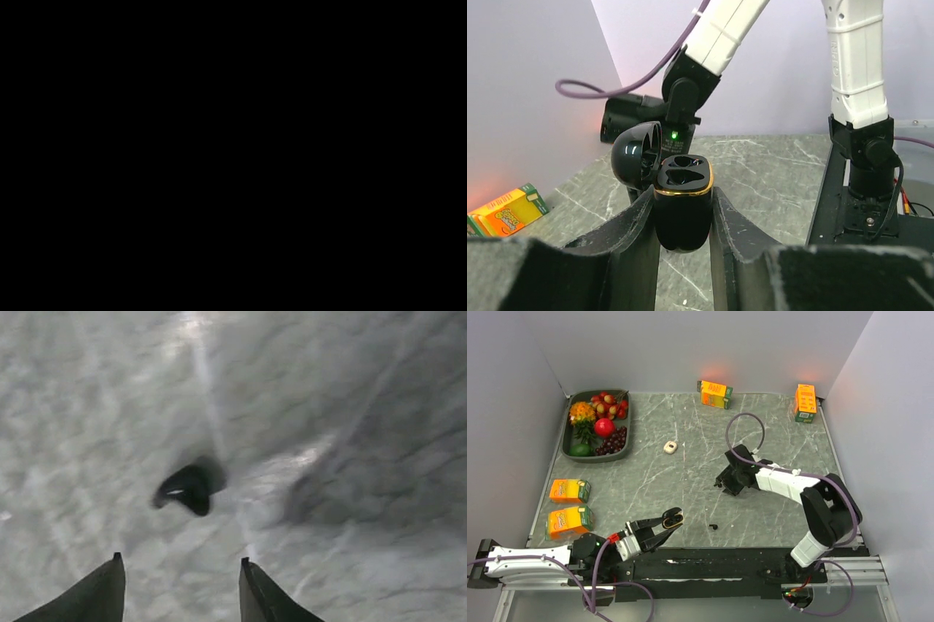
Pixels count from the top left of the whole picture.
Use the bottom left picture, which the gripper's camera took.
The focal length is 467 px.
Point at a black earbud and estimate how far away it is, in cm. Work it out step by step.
Location: (192, 486)
Opposite edges: (162, 483), (212, 493)
Size in the image = √((212 - 162)² + (493 - 483)²) = 51 px
Physical size ≈ 1.9 cm
Depth = focal length · physical size / size in the image = 467 · 1.9 / 51 = 17.4 cm
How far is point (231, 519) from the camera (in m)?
0.169
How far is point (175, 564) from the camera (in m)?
0.199
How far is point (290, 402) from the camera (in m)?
0.133
